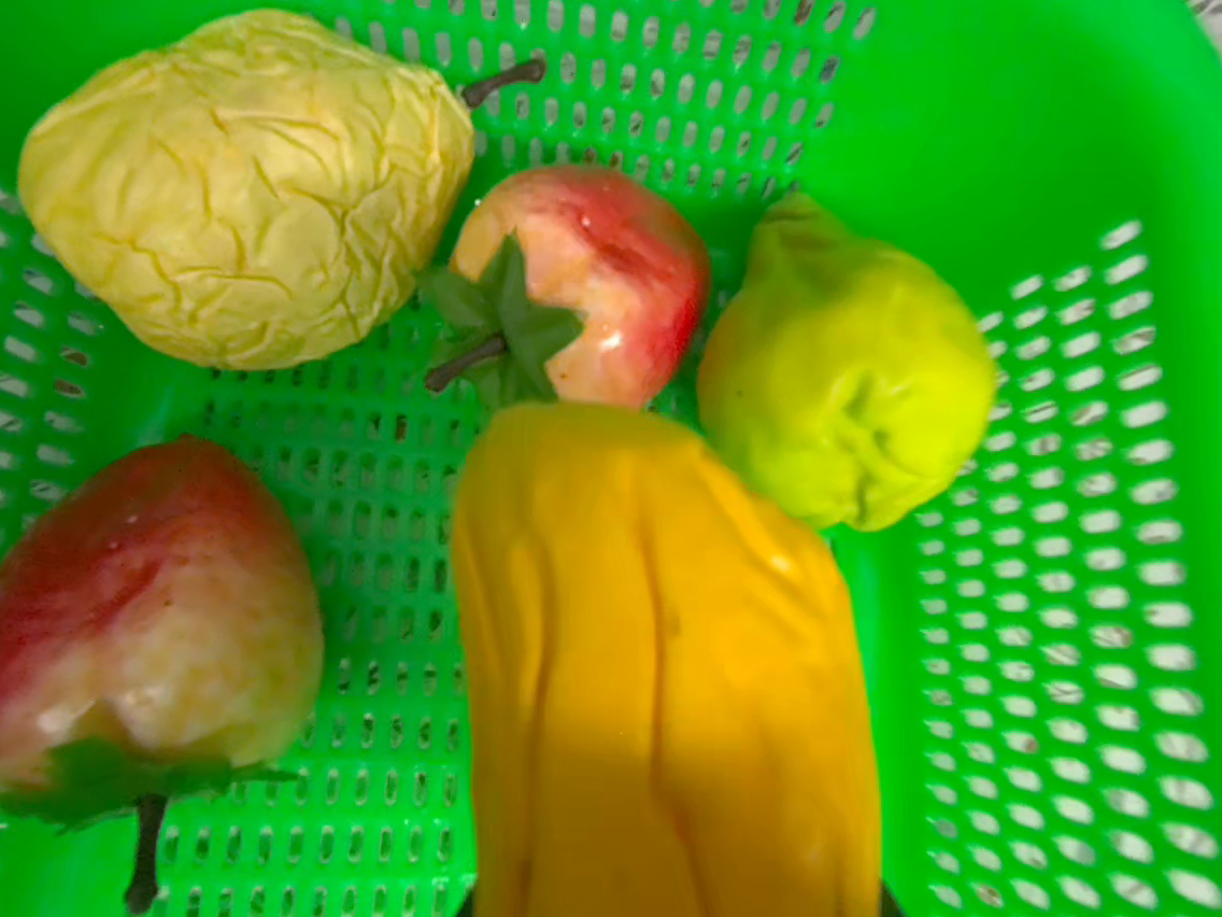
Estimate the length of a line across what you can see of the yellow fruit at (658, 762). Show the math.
Actual size ≈ 3.7 cm
Opposite edges: (473, 771), (872, 753)
Apparent size = √((872 − 473)² + (771 − 753)²) = 399 px
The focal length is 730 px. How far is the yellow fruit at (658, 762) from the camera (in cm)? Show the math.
Distance from the camera = focal length × actual size / apparent size = 730 × 3.7 / 399 = 6.8 cm
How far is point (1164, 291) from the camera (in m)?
0.141
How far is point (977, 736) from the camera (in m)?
0.172
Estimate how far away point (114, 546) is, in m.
0.133
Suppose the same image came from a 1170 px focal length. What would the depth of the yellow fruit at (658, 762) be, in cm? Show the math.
Distance from the camera = focal length × actual size / apparent size = 1170 × 3.7 / 399 = 10.8 cm
